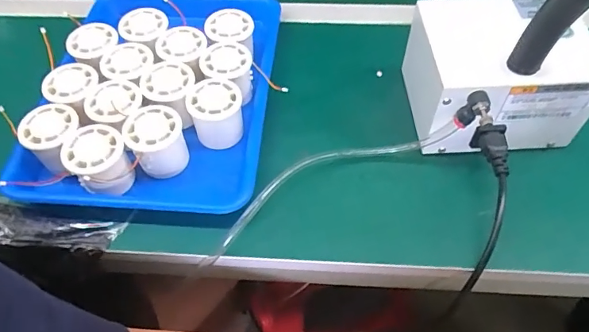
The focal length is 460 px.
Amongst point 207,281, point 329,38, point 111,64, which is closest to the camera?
point 111,64

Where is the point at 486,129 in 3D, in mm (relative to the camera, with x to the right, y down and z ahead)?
(191, -36, 456)

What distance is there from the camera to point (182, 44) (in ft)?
1.695

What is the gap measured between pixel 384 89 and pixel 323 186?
0.492 feet

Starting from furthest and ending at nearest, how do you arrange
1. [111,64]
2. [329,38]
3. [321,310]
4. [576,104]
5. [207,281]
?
[321,310] > [207,281] > [329,38] > [111,64] > [576,104]

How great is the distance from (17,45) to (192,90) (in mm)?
345

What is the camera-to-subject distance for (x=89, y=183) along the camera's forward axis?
1.475 ft

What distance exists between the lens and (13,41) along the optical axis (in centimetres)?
65.0

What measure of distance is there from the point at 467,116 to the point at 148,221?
32.3 cm

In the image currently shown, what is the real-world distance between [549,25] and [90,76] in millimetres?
439

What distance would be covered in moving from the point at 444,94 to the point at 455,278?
172 mm

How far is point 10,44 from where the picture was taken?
648mm

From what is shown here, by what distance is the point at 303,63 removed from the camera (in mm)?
576

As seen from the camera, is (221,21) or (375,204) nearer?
(375,204)

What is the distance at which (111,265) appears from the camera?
45.9cm

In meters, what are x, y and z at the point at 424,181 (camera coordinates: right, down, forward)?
(0.136, 0.016, 0.481)

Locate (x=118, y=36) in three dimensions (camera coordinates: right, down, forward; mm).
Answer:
(-203, -149, 529)

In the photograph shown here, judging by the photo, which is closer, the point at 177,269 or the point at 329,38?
the point at 177,269

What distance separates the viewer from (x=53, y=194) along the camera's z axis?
443 millimetres

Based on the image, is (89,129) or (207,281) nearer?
(89,129)

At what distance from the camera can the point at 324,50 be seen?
0.586 metres

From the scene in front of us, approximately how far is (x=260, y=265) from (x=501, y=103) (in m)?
0.273

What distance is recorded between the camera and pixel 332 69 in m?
0.571
